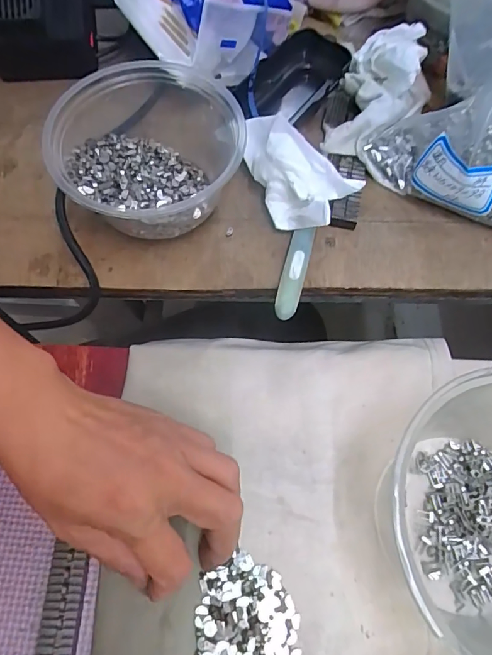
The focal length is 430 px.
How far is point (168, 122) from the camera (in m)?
0.249
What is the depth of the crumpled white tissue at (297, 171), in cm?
28.1
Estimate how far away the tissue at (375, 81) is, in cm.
29.8
